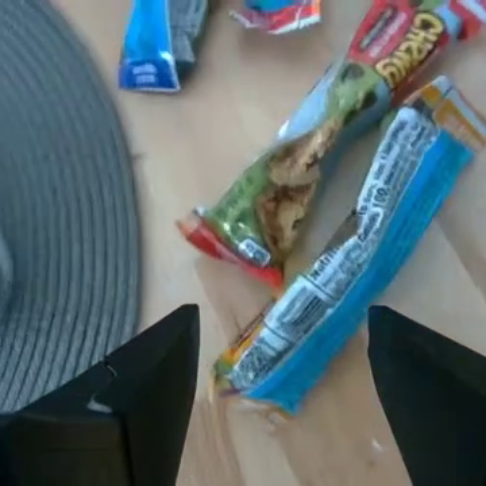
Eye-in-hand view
1. Suppose the gripper picks items starting from the bottom of the frame and working up. Which of the green-and-red bar at <301, 182> or the blue bar at <348, 276> does it pick first?
A: the blue bar
B: the green-and-red bar
A
2. Pushing a blind up over this picture from the bottom, which disappears first: the blue bar at <348, 276> or the green-and-red bar at <301, 182>?
A: the green-and-red bar
B: the blue bar
B
3. If this photo were placed immediately to the left of another photo, would the blue bar at <348, 276> be closer to the join than to this photo's outer edge?
A: yes
B: no
A
4. Placing a thin print of this photo face down on a lightbox and looking down through the paper, which side would the blue bar at <348, 276> appear on: left or right?
A: right
B: left
B
